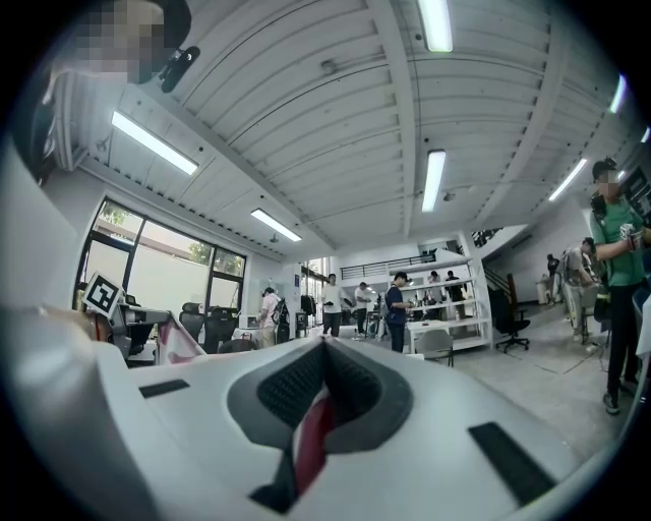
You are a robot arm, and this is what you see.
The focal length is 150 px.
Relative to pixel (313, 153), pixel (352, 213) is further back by 1.28m.
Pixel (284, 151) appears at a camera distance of 1.59m.
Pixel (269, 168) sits 1.82m from the camera.
